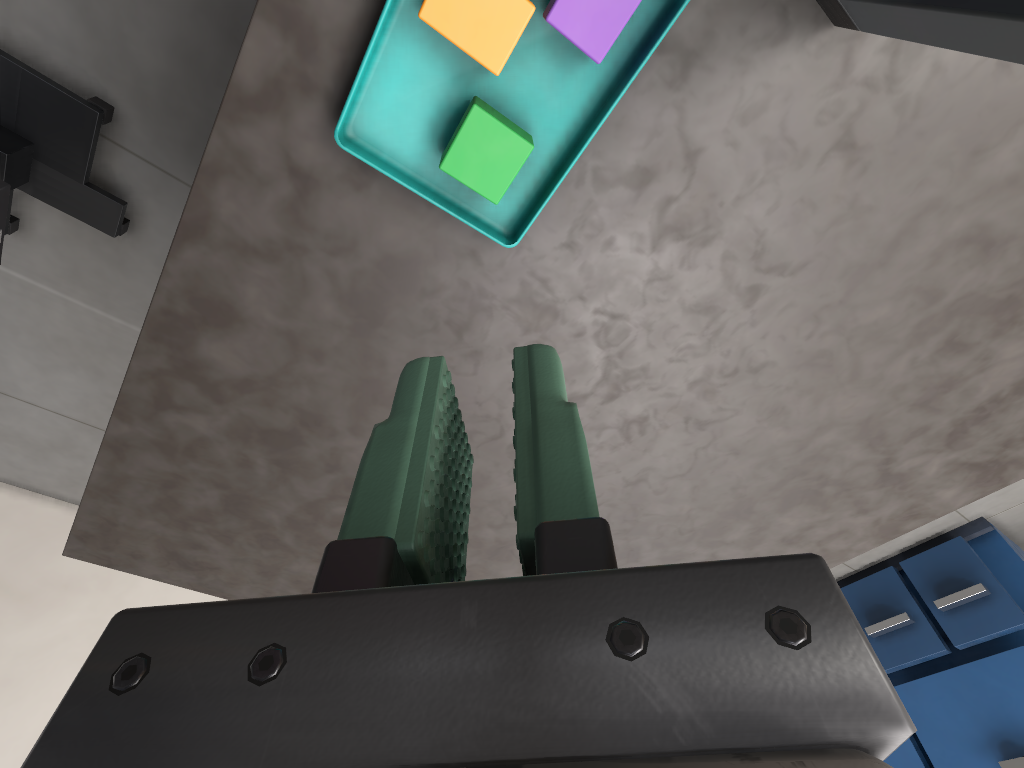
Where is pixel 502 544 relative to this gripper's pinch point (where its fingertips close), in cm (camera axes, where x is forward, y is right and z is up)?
(62.2, -0.9, -23.4)

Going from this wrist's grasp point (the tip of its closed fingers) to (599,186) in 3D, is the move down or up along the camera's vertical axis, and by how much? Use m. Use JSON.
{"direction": "up", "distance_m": 0.169}

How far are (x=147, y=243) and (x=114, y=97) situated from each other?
33.2cm

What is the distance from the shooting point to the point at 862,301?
49.3 cm

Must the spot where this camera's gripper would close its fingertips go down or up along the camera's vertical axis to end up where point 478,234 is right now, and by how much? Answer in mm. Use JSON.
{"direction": "up", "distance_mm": 137}

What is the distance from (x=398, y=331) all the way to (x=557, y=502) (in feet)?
1.454

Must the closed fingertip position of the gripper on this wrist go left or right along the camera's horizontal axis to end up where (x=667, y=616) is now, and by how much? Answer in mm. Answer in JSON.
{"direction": "right", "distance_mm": 24}

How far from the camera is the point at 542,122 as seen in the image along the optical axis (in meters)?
0.379

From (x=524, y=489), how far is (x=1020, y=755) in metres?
2.677

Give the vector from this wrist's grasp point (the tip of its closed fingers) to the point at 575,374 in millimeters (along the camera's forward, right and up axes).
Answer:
(412, 74, 17)

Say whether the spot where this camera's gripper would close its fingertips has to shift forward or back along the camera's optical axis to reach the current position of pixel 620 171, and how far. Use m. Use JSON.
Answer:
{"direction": "forward", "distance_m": 0.276}

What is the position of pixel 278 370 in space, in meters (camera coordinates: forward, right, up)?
(0.529, -0.246, 0.014)

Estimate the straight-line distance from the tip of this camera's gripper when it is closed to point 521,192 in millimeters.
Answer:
326

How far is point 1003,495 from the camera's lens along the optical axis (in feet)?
6.680

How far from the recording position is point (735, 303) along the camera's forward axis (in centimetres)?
49.0

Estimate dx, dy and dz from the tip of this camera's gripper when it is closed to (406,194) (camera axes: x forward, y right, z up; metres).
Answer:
(0.283, -0.081, 0.162)

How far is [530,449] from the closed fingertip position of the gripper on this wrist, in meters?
0.040

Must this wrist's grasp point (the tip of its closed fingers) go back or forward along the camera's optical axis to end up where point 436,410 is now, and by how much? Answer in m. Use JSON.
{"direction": "back", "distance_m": 0.026}

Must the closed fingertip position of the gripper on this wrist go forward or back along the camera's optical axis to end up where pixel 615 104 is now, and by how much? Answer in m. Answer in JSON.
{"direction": "forward", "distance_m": 0.225}

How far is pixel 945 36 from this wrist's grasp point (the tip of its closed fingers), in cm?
31.0
